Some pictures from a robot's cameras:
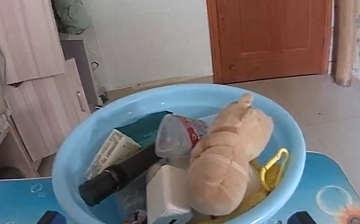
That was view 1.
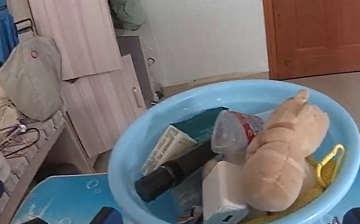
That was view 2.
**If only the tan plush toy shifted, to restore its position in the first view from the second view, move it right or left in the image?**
Left.

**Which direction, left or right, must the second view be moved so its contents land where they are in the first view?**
Left.

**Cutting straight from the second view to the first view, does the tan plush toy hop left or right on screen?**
Left.

